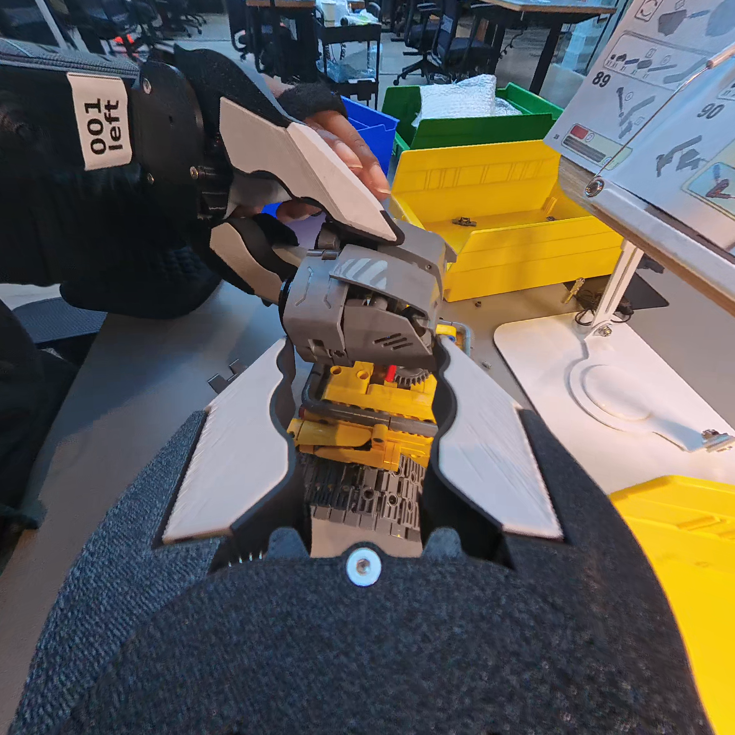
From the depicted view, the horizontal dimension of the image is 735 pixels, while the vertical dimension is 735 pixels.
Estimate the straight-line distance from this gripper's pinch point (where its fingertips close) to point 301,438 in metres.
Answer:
0.065

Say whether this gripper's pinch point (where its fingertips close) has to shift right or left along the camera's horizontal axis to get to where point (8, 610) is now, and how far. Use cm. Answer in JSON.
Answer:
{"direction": "left", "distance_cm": 23.4}

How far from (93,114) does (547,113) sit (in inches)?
26.56

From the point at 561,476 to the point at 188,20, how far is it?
7365mm

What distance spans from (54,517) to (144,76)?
0.299 metres

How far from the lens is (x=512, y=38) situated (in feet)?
10.209

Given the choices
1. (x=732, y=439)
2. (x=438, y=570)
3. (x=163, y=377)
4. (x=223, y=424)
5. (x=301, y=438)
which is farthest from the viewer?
(x=163, y=377)

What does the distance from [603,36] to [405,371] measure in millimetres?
6146

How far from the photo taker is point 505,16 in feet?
7.944

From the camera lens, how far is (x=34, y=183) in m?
0.243

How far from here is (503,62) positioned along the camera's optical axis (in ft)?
12.055

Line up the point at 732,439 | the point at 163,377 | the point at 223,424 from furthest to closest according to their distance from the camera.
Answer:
the point at 163,377
the point at 732,439
the point at 223,424

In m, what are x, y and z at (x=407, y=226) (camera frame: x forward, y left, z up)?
(0.151, -0.020, 0.069)

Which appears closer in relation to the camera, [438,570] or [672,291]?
[438,570]

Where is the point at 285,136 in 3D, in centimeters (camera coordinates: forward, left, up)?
(12.9, 3.4, 9.7)

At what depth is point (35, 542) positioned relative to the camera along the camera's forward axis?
224mm

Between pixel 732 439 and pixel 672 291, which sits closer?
pixel 732 439

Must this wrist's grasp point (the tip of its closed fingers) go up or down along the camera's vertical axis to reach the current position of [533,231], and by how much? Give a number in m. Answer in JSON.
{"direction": "up", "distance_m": 0.126}

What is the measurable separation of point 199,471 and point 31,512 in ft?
0.941

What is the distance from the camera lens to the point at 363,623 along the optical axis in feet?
0.149

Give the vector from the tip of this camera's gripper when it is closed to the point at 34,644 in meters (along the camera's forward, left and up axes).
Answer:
(0.039, 0.207, -0.186)

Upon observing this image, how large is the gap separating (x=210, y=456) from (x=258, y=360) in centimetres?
4.4

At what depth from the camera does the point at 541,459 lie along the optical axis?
0.076 meters

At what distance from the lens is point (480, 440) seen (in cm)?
8.1

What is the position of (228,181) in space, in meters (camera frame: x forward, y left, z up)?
(0.172, 0.078, 0.104)

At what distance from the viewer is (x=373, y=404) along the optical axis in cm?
16.8

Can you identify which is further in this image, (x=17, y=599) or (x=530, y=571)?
(x=17, y=599)
